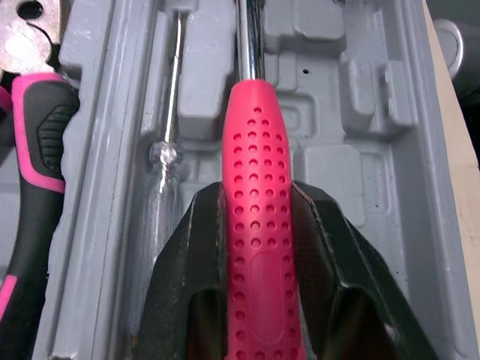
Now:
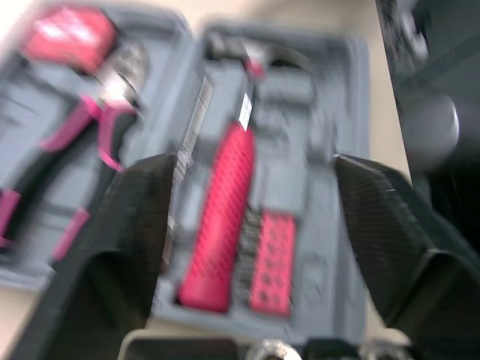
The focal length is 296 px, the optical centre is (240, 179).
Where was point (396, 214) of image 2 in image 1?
on the gripper
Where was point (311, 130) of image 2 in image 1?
[348, 83]
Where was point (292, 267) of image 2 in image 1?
hidden
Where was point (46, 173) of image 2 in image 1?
out of view
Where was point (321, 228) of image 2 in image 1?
[380, 232]
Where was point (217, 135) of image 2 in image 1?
[209, 107]
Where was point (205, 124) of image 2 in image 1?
[185, 89]
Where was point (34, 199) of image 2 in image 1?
out of view
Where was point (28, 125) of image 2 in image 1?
out of view
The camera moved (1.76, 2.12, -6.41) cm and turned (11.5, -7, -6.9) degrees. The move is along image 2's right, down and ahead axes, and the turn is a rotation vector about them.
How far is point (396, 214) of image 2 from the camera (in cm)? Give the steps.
In image 1: it moves with the camera, so can't triangulate
Depth ≈ 6.2 cm
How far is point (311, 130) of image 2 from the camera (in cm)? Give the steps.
In image 1: (348, 83)
Lens distortion: small
Corrected for the turn = (348, 83) rotated by (-11.5, 7, 6.9) degrees = (393, 158)
Parallax in x = 393 - 311 = 82 px
Pixels from centre = 393 - 240 = 153 px
Depth = (focal length * move right - pixels from centre * move ahead) / parallax = (296 * 1.76 - 153 * (-6.41)) / 82 = (520.96 - (-980.73)) / 82 = 1501.69 / 82 = 18.3 cm
